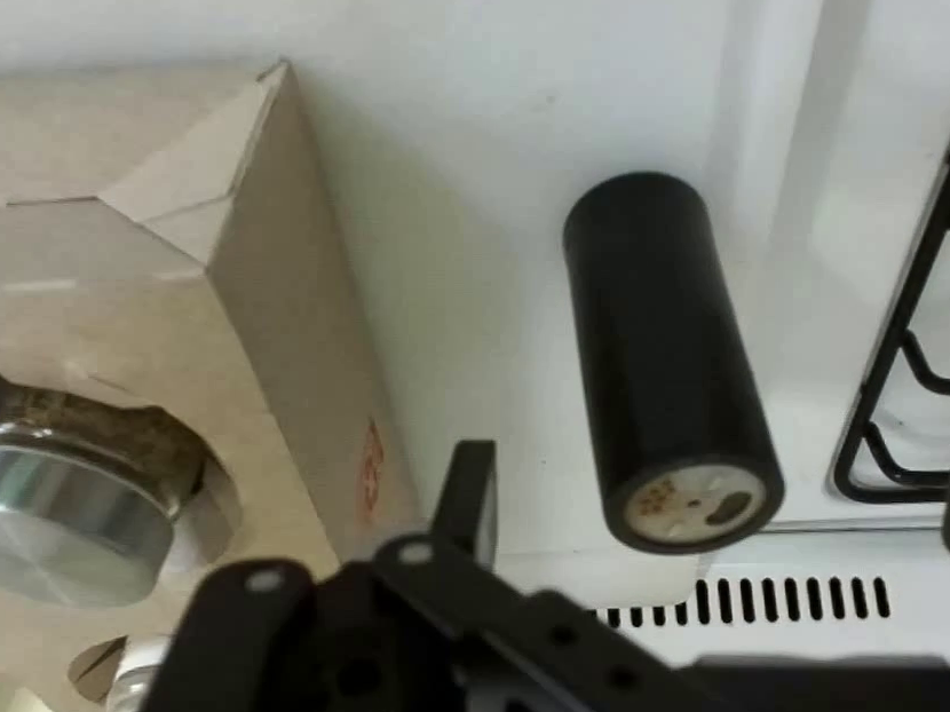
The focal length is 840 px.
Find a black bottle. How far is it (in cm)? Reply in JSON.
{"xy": [664, 356], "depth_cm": 17.8}
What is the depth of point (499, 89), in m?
0.197
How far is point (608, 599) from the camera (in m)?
0.395
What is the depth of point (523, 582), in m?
0.379
